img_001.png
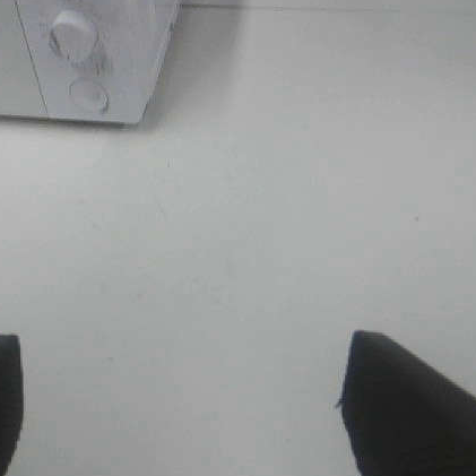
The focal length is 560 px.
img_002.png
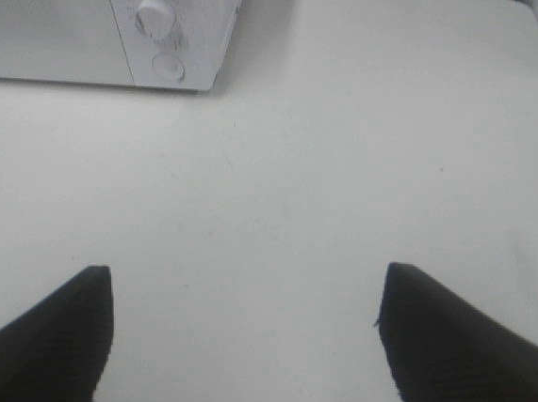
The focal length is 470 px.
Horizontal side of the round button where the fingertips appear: right
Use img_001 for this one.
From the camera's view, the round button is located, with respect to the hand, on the left.
